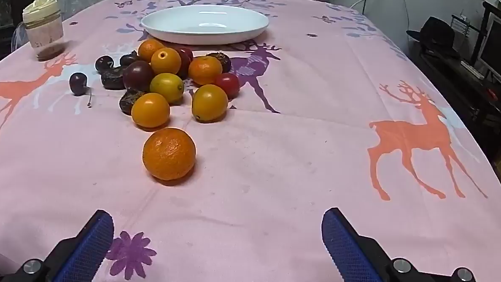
**Question:** To pick up the orange at (169, 150), how wide is it across? No need to be exact.
**Answer:** Approx. 4 cm.

**Question:** Could you estimate how far the jar is from the camera? No need to be exact.
**Answer:** Approx. 37 cm.

**Question:** Compare the depth of the orange at (169, 150) and the white plate. Which is farther?
**Answer:** The white plate.

